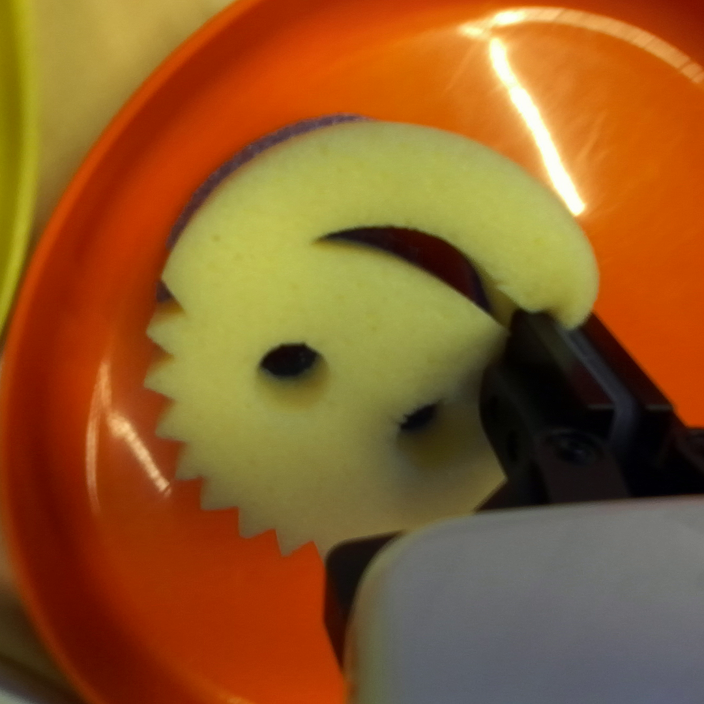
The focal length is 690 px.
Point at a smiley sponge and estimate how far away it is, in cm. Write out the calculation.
Pixel: (352, 288)
Edge pixels: (248, 536), (456, 135)
Size in the image = √((456 - 248)² + (536 - 135)²) = 452 px
Real size ≈ 10.4 cm
Depth = focal length × real size / size in the image = 690 × 10.4 / 452 = 15.9 cm
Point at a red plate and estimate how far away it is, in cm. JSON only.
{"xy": [690, 261], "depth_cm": 19.9}
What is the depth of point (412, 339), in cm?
15.0
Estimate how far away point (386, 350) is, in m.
0.15
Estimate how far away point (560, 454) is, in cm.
11.1
